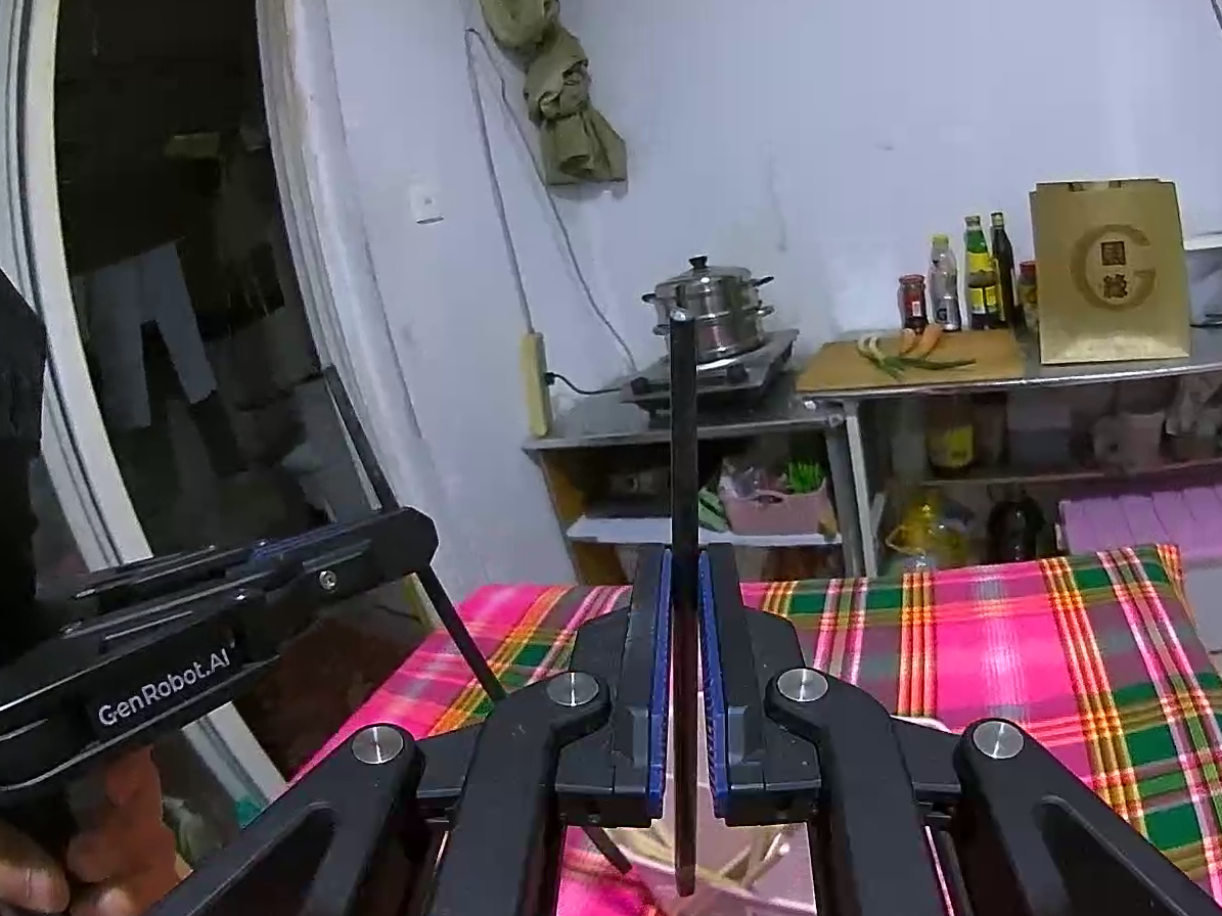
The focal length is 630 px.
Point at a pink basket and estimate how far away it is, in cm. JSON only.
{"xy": [770, 514], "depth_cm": 128.2}
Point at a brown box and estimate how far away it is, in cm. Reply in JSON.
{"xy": [1111, 261], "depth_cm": 85.8}
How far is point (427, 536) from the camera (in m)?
0.171
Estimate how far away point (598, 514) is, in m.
1.558
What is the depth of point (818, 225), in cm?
149.9
